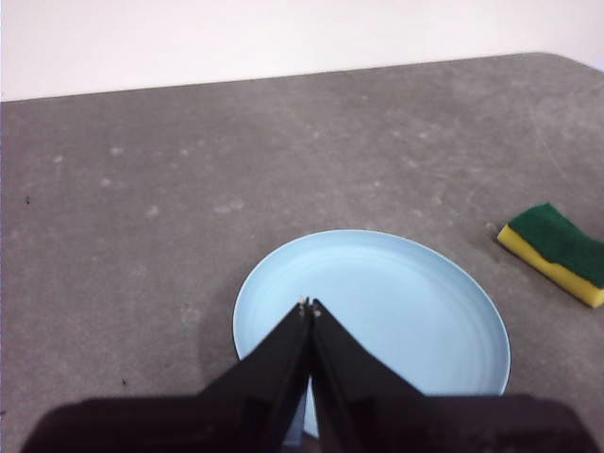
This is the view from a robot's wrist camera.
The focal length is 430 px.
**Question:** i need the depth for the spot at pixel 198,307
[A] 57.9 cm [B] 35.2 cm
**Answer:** B

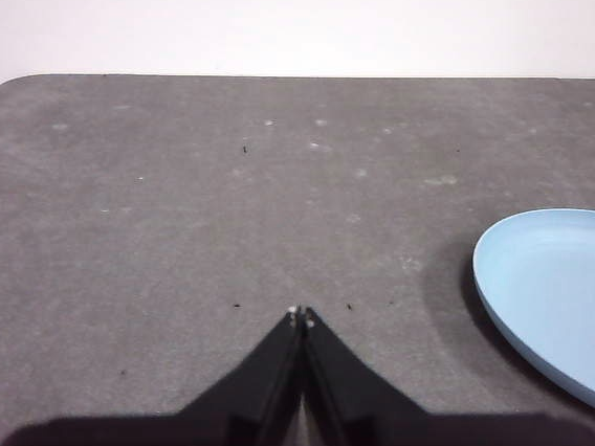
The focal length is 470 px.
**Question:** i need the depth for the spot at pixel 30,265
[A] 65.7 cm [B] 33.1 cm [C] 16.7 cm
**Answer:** B

